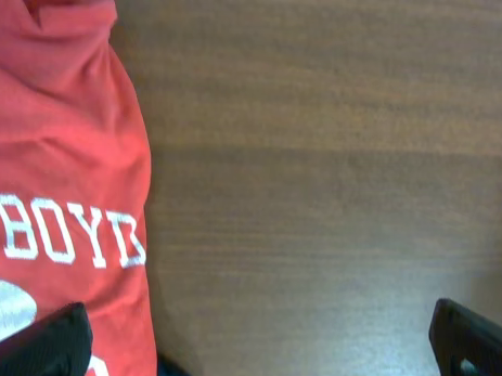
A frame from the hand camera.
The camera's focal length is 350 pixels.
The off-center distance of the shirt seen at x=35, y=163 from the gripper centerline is 141 mm to the left.
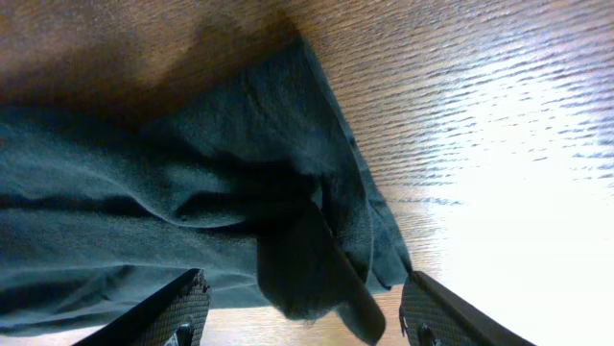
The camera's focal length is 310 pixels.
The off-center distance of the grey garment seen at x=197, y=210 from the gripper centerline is 50 mm to the left.
